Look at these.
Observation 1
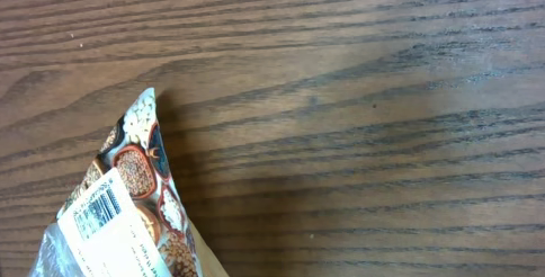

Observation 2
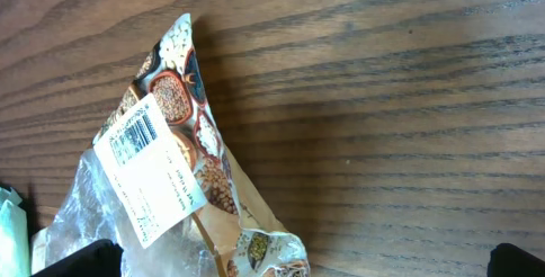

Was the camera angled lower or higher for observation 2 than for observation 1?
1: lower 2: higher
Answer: 1: lower
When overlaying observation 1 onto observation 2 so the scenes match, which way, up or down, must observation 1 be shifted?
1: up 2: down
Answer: 1: up
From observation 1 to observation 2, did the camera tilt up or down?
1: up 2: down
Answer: 2: down
